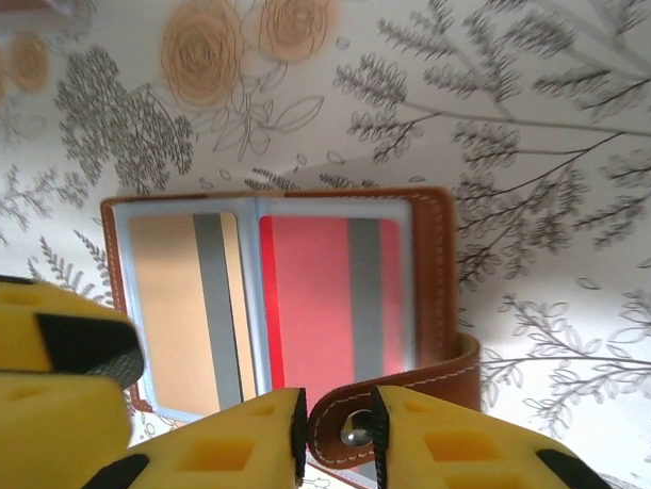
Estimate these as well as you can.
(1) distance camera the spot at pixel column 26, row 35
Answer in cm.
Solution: The spot at pixel column 26, row 35 sits 20.0 cm from the camera.
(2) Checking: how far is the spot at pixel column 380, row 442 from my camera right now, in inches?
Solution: In this image, the depth of the spot at pixel column 380, row 442 is roughly 3.1 in.
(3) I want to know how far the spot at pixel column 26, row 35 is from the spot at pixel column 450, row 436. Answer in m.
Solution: The actual distance between the spot at pixel column 26, row 35 and the spot at pixel column 450, row 436 is close to 0.248 m.
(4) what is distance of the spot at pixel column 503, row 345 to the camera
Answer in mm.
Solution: The distance from the camera to the spot at pixel column 503, row 345 is 130 mm.
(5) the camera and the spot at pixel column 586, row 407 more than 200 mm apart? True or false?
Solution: False
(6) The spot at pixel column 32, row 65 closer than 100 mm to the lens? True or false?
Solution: False
